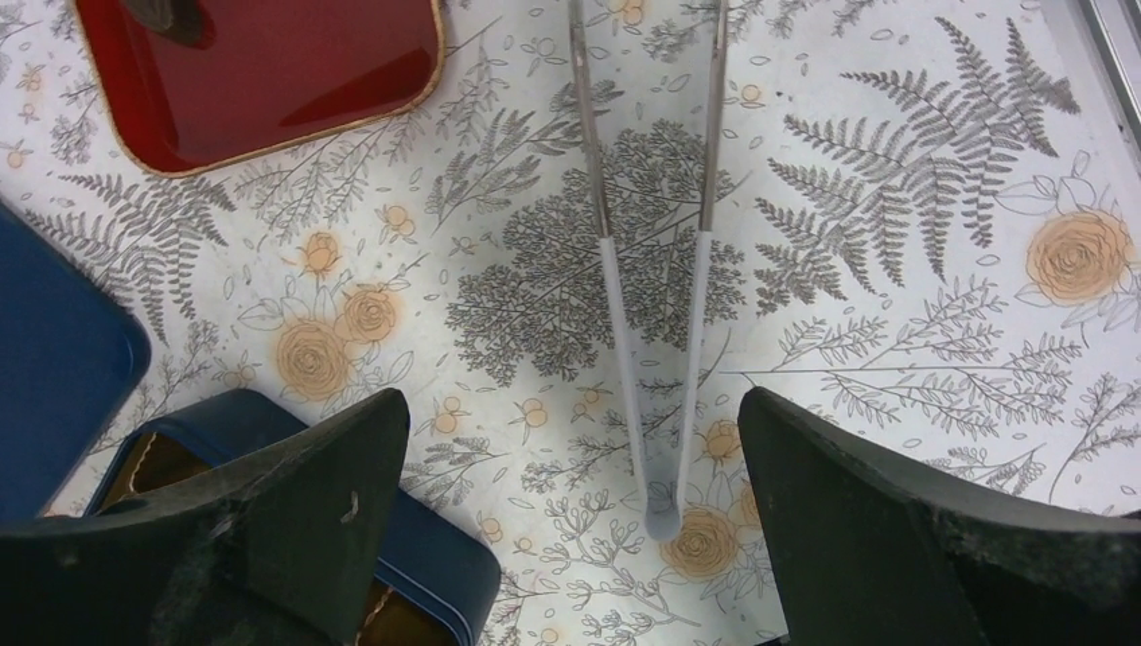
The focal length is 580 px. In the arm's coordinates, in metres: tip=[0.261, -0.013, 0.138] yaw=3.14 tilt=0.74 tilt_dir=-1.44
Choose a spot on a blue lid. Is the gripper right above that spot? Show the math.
Blue lid: pixel (73, 342)
Spot straight below the gripper: (609, 328)
Gap right in the image ≈ -0.292 m
Gap up in the image ≈ -0.010 m
Image right, in the arm's axes = (cos(yaw), sin(yaw)) = (cos(3.14), sin(3.14)) = (-1.000, 0.002)
Image up, in the arm's axes = (-sin(yaw), cos(yaw)) = (-0.002, -1.000)
Move = gap right × image right + gap up × image up = -0.292 × (-1.000, 0.002) + (-0.010) × (-0.002, -1.000) = (0.292, 0.009) m
Goal = tip + move = (0.261, -0.013) + (0.292, 0.009) = (0.553, -0.004) m
Length of the move = √(0.292² + 0.009²) = 0.292 m
Lined up (within 0.02 m)? 0.292 ≥ 0.02, so no
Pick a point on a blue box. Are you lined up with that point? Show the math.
Blue box: pixel (219, 429)
Spot straight below the gripper: (609, 328)
Gap right in the image ≈ -0.177 m
Gap up in the image ≈ -0.043 m
Image right, in the arm's axes = (cos(yaw), sin(yaw)) = (cos(3.14), sin(3.14)) = (-1.000, 0.002)
Image up, in the arm's axes = (-sin(yaw), cos(yaw)) = (-0.002, -1.000)
Move = gap right × image right + gap up × image up = -0.177 × (-1.000, 0.002) + (-0.043) × (-0.002, -1.000) = (0.177, 0.043) m
Goal = tip + move = (0.261, -0.013) + (0.177, 0.043) = (0.438, 0.030) m
Length of the move = √(0.177² + 0.043²) = 0.182 m
Lined up (within 0.02 m)? 0.182 ≥ 0.02, so no
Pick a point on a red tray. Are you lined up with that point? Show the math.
Red tray: pixel (303, 67)
Spot straight below the gripper: (609, 328)
Gap right in the image ≈ -0.146 m
Gap up in the image ≈ 0.125 m
Image right, in the arm's axes = (cos(yaw), sin(yaw)) = (cos(3.14), sin(3.14)) = (-1.000, 0.002)
Image up, in the arm's axes = (-sin(yaw), cos(yaw)) = (-0.002, -1.000)
Move = gap right × image right + gap up × image up = -0.146 × (-1.000, 0.002) + 0.125 × (-0.002, -1.000) = (0.146, -0.125) m
Goal = tip + move = (0.261, -0.013) + (0.146, -0.125) = (0.407, -0.138) m
Length of the move = √(0.146² + (-0.125)²) = 0.192 m
Lined up (within 0.02 m)? 0.192 ≥ 0.02, so no
